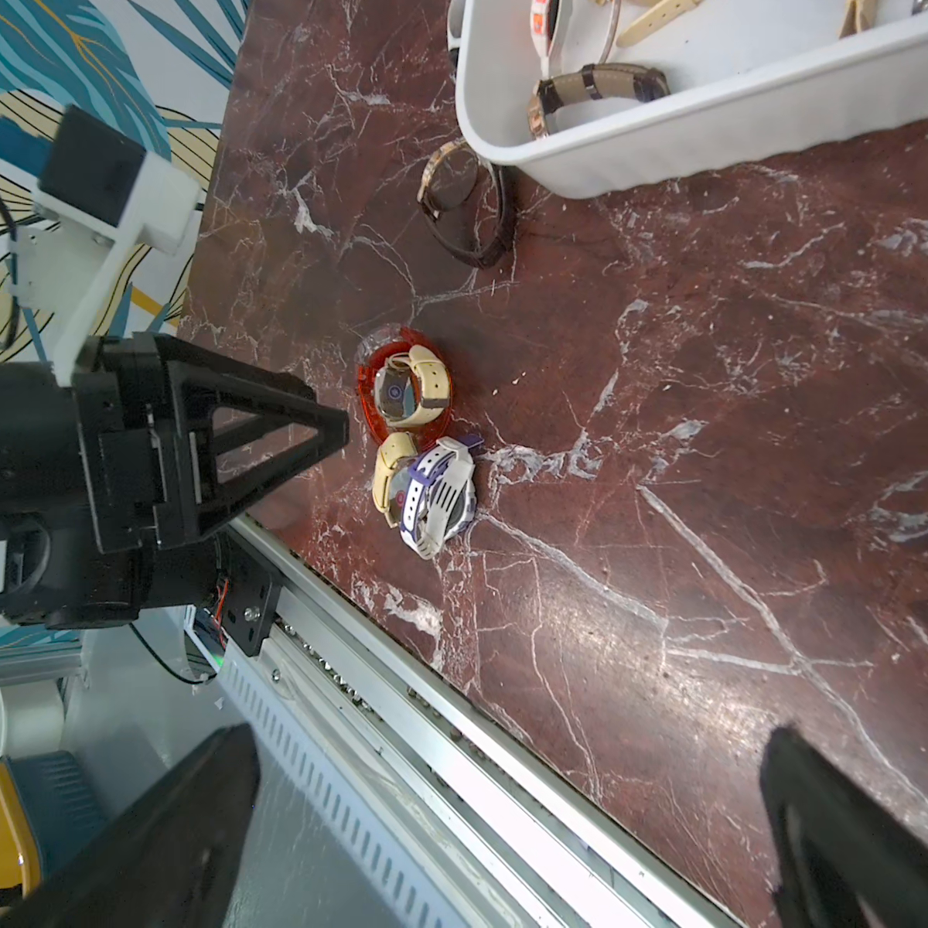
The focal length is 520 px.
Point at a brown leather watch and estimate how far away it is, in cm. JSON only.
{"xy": [627, 82], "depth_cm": 25.3}
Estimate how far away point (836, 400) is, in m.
0.204
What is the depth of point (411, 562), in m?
0.339
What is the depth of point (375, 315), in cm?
38.6
